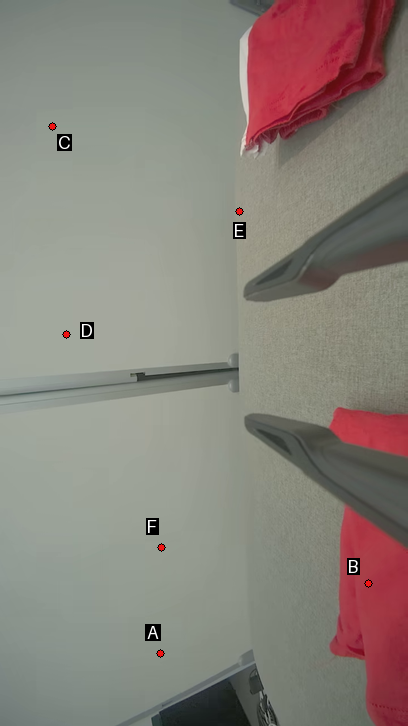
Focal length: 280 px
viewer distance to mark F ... 29.2 inches.
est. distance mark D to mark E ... 17.6 inches.
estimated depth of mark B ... 7.2 inches.
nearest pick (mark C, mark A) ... Mark C.
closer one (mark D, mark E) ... Mark E.
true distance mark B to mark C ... 33.5 inches.
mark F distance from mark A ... 13.4 inches.
